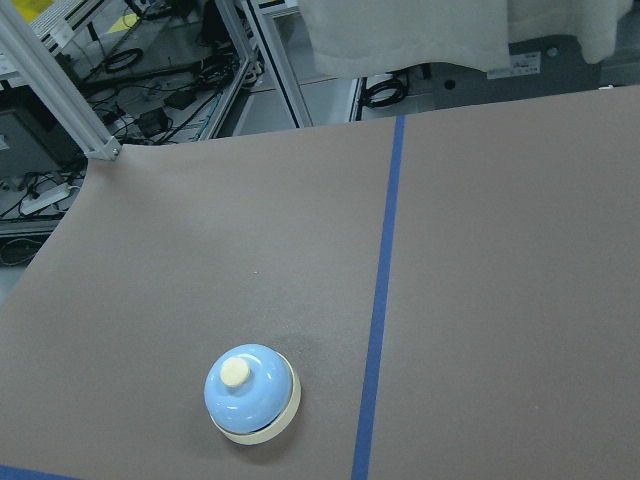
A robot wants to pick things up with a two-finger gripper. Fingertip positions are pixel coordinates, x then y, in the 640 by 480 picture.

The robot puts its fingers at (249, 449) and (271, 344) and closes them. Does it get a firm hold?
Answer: Yes

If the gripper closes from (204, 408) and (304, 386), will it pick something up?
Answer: Yes

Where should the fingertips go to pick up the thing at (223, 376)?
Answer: [[207, 441], [297, 349]]

